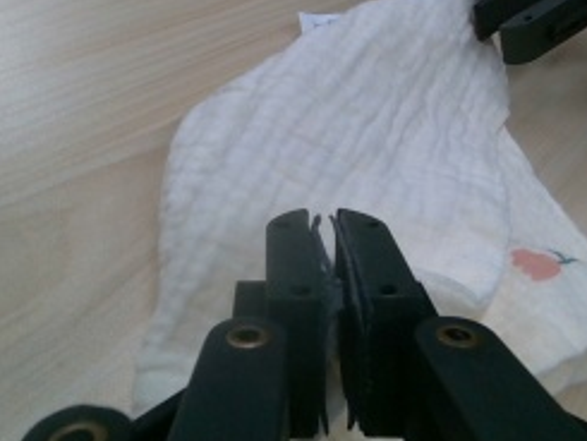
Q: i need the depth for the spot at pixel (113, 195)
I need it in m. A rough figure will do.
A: 0.18 meters
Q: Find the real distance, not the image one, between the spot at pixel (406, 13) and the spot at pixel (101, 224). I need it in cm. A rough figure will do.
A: 16 centimeters
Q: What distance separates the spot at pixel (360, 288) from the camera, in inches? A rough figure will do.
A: 3 inches
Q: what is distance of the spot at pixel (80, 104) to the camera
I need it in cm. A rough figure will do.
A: 20 centimeters
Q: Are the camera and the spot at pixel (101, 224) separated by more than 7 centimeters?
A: yes
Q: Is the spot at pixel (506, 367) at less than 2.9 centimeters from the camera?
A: no
